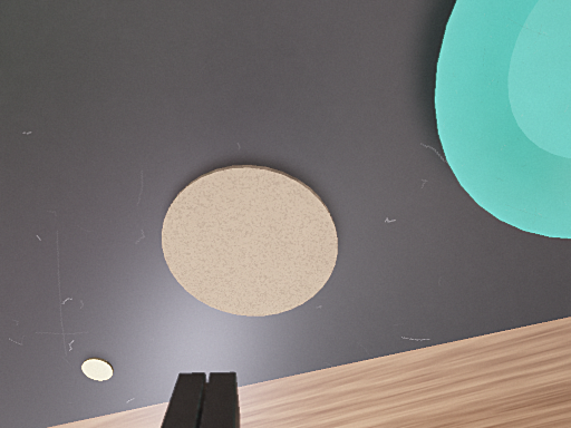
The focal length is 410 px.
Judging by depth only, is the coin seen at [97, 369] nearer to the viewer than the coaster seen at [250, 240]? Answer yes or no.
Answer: no
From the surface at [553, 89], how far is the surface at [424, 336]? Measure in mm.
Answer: The distance is about 164 mm.
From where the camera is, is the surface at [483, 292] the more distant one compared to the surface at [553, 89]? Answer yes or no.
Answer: yes
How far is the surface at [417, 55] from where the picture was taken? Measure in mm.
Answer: Approximately 189 mm.
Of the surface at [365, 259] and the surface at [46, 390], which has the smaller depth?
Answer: It's the surface at [365, 259].
